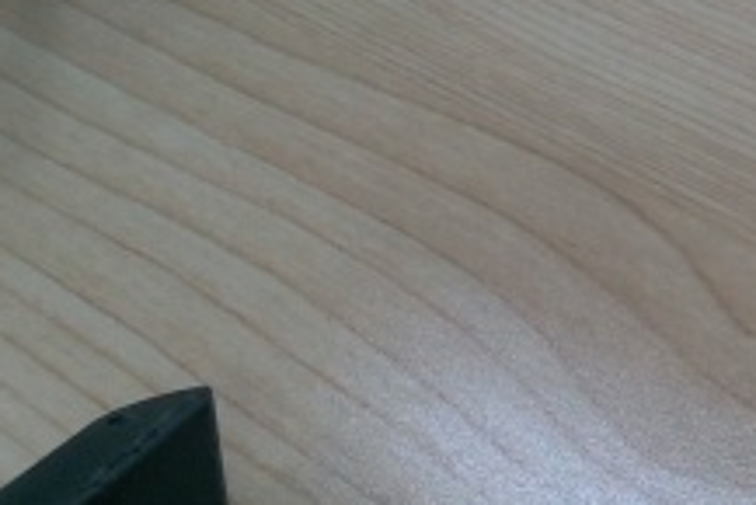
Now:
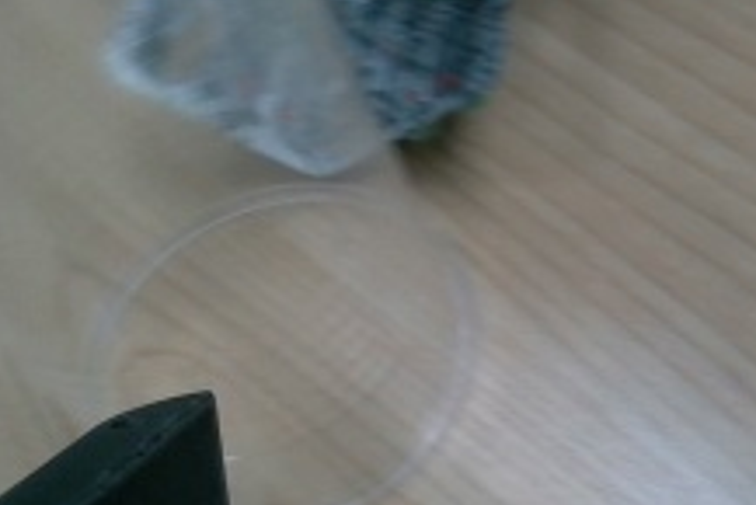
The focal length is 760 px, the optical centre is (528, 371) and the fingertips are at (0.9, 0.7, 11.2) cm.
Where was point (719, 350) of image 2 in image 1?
[150, 363]
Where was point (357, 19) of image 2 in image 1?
out of view
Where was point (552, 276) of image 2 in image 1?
out of view
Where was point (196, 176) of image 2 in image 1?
out of view
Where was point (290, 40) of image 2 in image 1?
out of view
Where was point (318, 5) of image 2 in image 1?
out of view
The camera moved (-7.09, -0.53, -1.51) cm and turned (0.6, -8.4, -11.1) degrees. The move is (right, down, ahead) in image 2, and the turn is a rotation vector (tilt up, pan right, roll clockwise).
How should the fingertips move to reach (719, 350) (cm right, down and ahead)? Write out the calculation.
Match in image 1: (150, 363)
Lens distortion: small
Corrected for the turn = (150, 363) rotated by (-0.6, 8.4, 11.1) degrees = (287, 313)
Parallax in x = 287 − 719 = -432 px
Pixels from centre = 287 − 528 = -241 px
Depth = (focal length × move right − pixels from centre × move ahead) / parallax = (760 × (-7.09) − (-241) × (-1.51)) / (-432) = (-5388.4 − 363.91) / (-432) = -5752.31 / (-432) = 13.3 cm
Right of the camera = (x − centre x) × depth / focal length = (719 − 528) × 13.3 / 760 = 3.3 cm
Down from the camera = (y − centre y) × depth / focal length = (350 − 371) × 13.3 / 760 = -0.4 cm
From the fingertips = (right, down, depth) − fingertips = (3.3, -0.4, 13.3) − (0.9, 0.7, 11.2) = (2.4, -1.1, 2.1) cm
Is that point where the fingertips would close? no
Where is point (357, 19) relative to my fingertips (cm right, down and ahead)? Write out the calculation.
Match in image 1: out of view, so can't triangulate
Depth ≈ 16.5 cm
Right of the camera = (x − centre x) × depth / focal length = (357 − 528) × 16.5 / 760 = -3.7 cm
Down from the camera = (y − centre y) × depth / focal length = (19 − 371) × 16.5 / 760 = -7.6 cm
From the fingertips = (right, down, depth) − fingertips = (-3.7, -7.6, 16.5) − (0.9, 0.7, 11.2) = (-4.6, -8.3, 5.3) cm
Is that point where the fingertips would close? no
